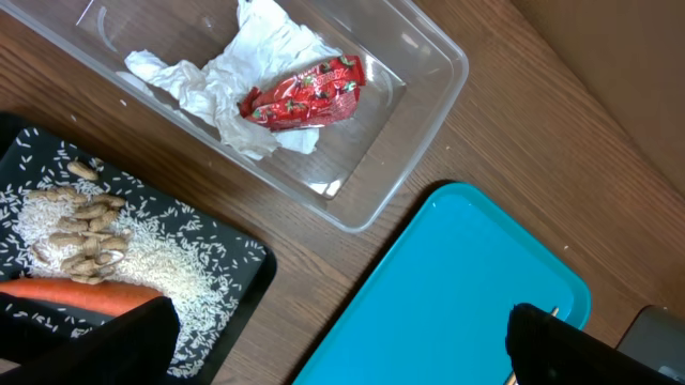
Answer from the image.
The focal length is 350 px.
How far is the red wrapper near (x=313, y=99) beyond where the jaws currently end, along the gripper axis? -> ~242 mm
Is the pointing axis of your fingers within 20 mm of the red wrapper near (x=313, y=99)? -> no
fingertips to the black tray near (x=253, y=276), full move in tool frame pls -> left: 97 mm; down: 169 mm; forward: 221 mm
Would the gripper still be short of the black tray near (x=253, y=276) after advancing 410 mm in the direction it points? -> no
